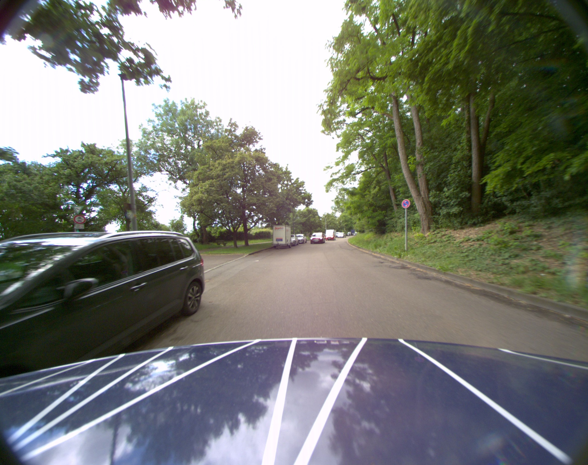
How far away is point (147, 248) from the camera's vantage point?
3216 millimetres

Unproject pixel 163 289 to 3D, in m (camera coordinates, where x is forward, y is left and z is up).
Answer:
(3.18, 2.03, -0.85)

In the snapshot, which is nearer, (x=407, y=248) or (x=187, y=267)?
(x=187, y=267)

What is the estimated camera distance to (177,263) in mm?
3755

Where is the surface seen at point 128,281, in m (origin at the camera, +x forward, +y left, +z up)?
(2.70, 2.18, -0.61)

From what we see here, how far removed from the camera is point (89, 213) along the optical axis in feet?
59.1

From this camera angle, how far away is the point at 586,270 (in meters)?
4.39

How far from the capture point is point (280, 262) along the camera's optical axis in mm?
11545

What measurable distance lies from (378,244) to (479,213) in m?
5.83

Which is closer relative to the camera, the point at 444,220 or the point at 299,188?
the point at 444,220

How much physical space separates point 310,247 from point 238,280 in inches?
533

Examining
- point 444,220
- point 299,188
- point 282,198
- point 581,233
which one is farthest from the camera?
point 299,188

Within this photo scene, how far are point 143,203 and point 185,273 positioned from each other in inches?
1280

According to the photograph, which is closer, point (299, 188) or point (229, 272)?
point (229, 272)

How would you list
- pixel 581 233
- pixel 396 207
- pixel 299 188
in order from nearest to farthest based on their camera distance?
pixel 581 233 → pixel 396 207 → pixel 299 188

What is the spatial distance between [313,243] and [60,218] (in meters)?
25.0

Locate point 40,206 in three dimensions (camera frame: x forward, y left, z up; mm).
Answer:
(18960, 23415, 2602)

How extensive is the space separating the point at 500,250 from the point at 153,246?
9.43 m

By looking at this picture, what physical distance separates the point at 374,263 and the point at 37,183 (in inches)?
1021

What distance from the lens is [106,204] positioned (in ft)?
68.4

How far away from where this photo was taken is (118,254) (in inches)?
105

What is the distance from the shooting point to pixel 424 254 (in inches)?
359

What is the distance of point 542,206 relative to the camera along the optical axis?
24.1ft
